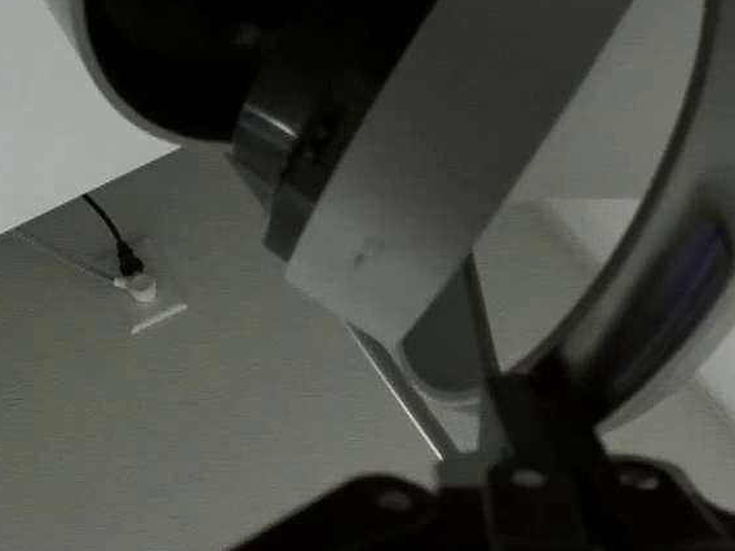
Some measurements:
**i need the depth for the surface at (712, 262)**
Close to 15 cm.

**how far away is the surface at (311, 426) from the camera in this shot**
Close to 104 cm.

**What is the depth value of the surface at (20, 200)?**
It's about 62 cm away.

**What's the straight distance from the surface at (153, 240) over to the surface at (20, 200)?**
About 51 cm apart.

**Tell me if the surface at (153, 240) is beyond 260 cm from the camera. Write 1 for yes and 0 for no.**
0

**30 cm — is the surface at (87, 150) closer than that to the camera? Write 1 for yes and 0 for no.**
0

